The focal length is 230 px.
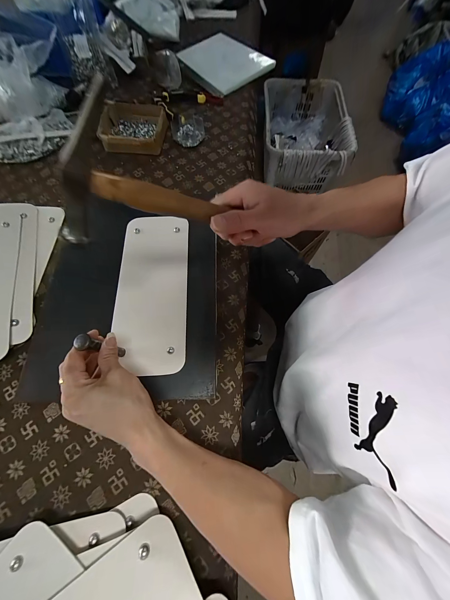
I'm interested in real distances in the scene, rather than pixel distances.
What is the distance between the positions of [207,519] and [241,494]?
0.135 ft

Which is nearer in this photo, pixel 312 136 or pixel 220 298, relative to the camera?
pixel 220 298

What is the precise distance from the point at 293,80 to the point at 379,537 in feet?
6.374

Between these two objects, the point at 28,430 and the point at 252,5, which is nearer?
the point at 28,430

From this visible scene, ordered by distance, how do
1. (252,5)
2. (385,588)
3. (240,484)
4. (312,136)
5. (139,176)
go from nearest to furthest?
1. (385,588)
2. (240,484)
3. (139,176)
4. (252,5)
5. (312,136)

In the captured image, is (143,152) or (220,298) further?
(143,152)

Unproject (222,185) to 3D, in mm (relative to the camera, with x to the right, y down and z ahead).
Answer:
(-6, -253, 499)

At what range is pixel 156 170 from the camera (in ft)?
1.668

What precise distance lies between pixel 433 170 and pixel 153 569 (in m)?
0.566

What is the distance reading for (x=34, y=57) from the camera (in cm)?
46.0

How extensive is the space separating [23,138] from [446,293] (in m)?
0.783

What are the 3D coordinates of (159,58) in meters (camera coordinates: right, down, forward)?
(-0.173, -0.641, 0.599)

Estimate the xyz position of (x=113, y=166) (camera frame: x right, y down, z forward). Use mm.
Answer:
(-250, -299, 505)

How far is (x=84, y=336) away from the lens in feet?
0.884

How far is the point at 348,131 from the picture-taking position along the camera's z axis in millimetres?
1154

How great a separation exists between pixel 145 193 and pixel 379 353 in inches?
9.93

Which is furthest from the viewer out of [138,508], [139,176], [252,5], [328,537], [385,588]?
[252,5]

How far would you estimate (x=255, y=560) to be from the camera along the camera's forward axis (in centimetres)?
21.3

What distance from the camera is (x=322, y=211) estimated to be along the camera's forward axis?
28.5 centimetres

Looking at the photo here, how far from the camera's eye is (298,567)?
0.200 metres

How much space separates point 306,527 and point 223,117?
771mm

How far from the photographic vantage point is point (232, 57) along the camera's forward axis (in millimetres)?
697

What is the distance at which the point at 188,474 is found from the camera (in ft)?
0.764
